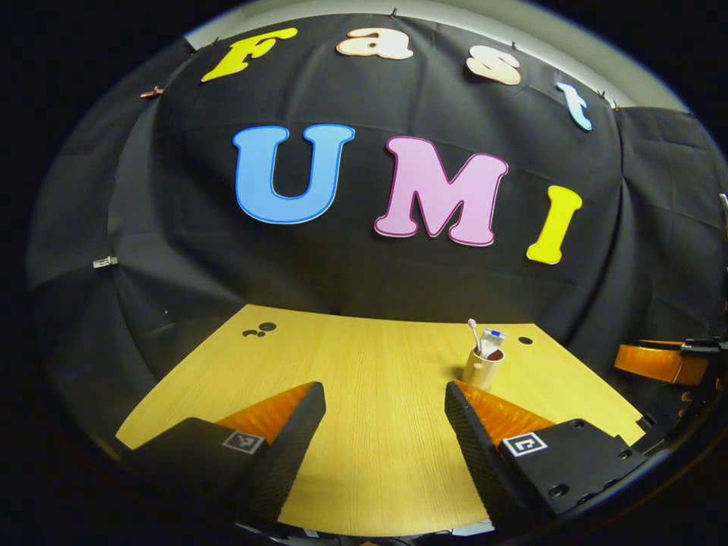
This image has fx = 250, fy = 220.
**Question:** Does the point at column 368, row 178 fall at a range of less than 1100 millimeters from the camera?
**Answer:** Yes

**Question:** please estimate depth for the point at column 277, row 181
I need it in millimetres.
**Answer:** 569 millimeters

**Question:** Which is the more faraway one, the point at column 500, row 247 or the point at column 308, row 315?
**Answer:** The point at column 308, row 315

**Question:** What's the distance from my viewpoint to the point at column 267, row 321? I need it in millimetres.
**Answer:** 694 millimeters

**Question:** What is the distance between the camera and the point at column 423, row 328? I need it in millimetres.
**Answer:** 731 millimeters

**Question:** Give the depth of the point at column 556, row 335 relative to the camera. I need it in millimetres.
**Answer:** 756 millimeters

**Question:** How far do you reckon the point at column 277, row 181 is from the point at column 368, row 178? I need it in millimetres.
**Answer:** 238 millimeters

